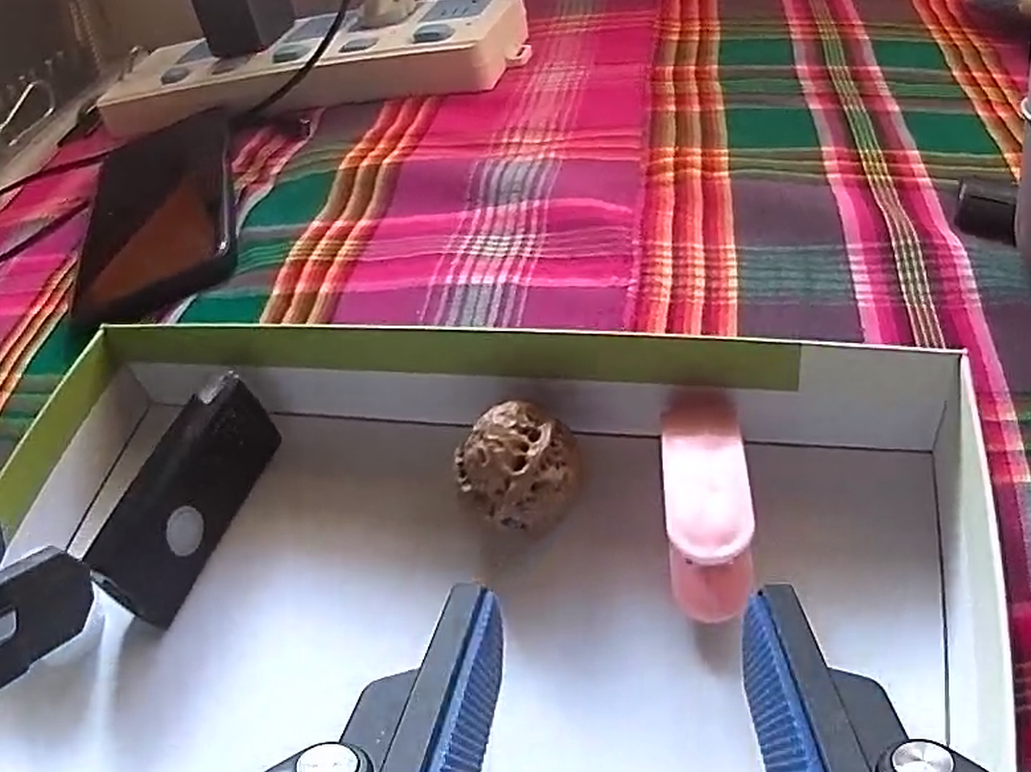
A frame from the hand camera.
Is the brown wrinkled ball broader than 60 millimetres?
No
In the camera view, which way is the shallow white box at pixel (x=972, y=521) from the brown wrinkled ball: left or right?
Right
